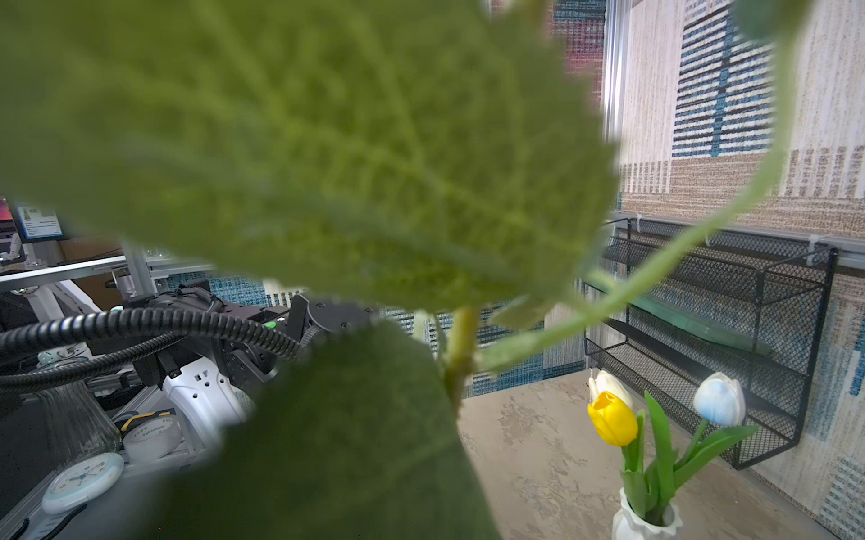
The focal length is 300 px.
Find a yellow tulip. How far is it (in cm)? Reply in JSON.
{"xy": [614, 419], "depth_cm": 25.9}
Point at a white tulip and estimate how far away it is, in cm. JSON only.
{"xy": [719, 398], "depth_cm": 28.0}
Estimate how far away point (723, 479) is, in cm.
52.6
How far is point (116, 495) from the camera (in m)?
0.587
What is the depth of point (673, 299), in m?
0.653
